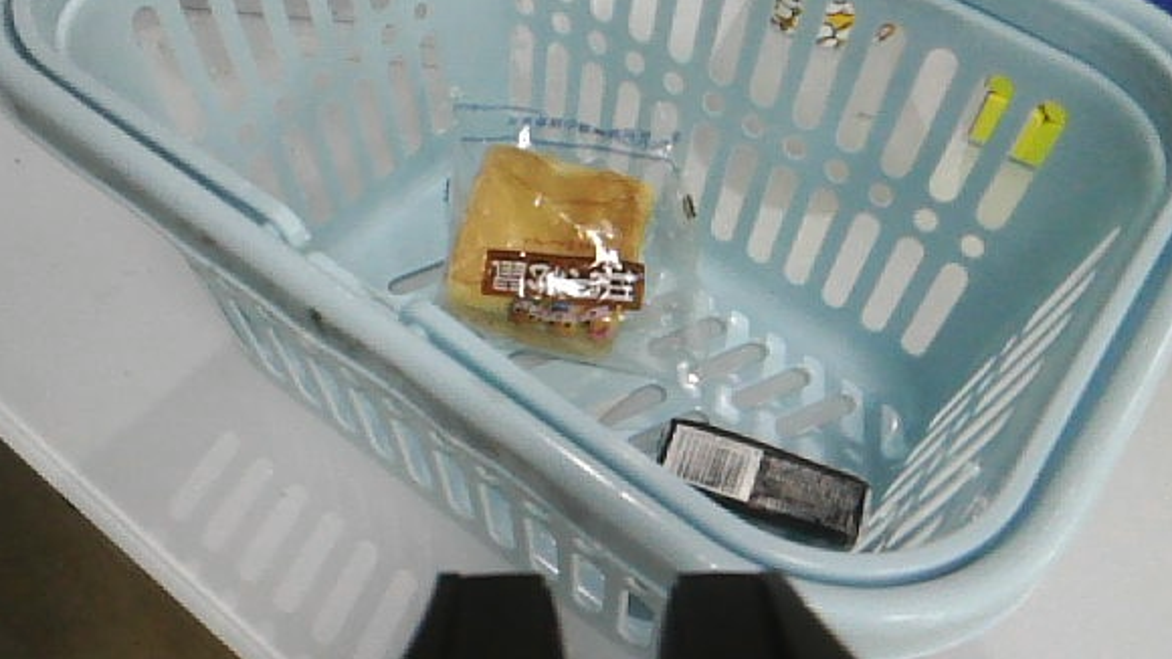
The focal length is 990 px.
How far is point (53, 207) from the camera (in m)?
0.465
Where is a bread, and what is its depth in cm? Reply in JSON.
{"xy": [550, 247], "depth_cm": 39.4}
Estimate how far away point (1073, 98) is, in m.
0.304
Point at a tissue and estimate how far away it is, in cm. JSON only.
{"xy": [762, 482], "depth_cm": 34.6}
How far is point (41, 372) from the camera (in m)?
0.419
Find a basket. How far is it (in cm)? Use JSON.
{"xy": [558, 465], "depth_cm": 20.4}
